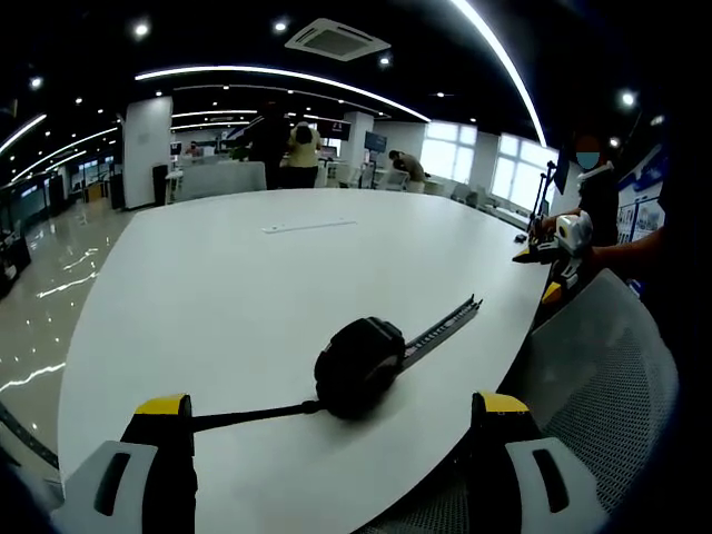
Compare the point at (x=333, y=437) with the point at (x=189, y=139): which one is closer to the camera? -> The point at (x=333, y=437).
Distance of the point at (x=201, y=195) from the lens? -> About 98.7 cm.
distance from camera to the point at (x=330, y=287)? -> About 39.0 cm.
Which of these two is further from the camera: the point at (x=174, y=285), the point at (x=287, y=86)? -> The point at (x=287, y=86).
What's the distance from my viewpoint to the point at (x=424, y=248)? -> About 61.2 cm.
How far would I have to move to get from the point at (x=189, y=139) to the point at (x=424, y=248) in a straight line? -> About 756.8 cm.
